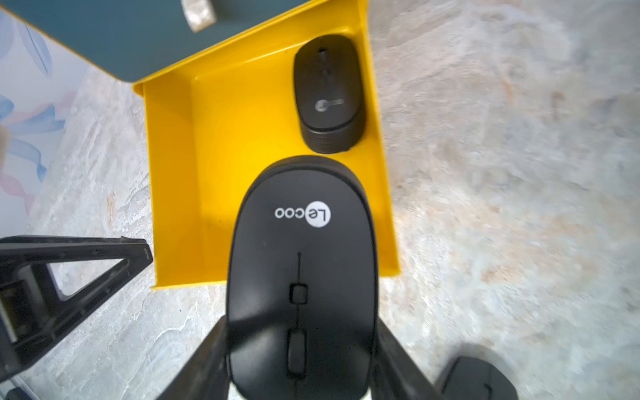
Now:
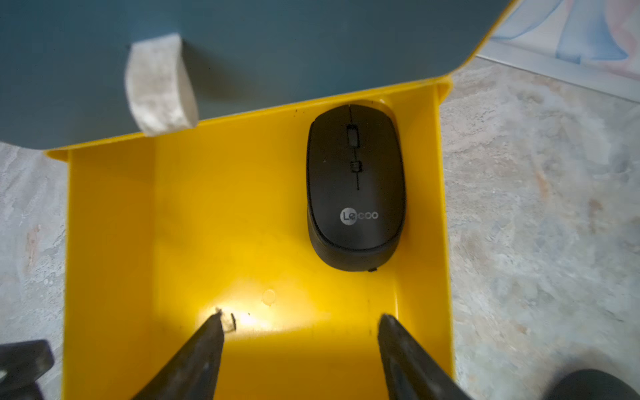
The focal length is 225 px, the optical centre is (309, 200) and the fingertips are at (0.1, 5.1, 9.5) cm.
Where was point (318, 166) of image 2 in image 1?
[301, 80]
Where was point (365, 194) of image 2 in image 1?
[332, 88]
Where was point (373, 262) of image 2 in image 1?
[344, 141]
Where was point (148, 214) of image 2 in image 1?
[191, 146]
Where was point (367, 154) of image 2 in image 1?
[333, 63]
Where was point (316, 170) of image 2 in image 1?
[299, 84]
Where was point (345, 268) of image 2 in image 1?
[327, 151]
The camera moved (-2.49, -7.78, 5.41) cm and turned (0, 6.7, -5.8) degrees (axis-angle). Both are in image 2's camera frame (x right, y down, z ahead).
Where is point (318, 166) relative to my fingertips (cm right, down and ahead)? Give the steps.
Same point in image 1: (301, 80)
Lens distortion: small, but non-square pixels can throw off triangulation
Estimated depth ≈ 14.5 cm
Right of the camera ≈ 0.6 cm
Down from the camera ≈ -2.0 cm
Offset = (right, down, depth) - fingertips = (0.6, -2.0, 14.5) - (0.1, 5.1, 9.5) = (0.5, -7.1, 5.0) cm
Between the fingers? no
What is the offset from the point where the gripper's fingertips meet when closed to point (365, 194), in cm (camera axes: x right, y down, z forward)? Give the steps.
Same point in image 1: (332, 88)
Lens distortion: small, but non-square pixels can throw off triangulation
Estimated depth ≈ 13.7 cm
Right of the camera = (x - centre x) · depth / focal length = (365 - 309) · 13.7 / 225 = 3.4 cm
Down from the camera = (y - centre y) · depth / focal length = (194 - 200) · 13.7 / 225 = -0.4 cm
Offset = (right, down, depth) - fingertips = (3.4, -0.4, 13.7) - (0.1, 5.1, 9.5) = (3.3, -5.5, 4.2) cm
Between the fingers? no
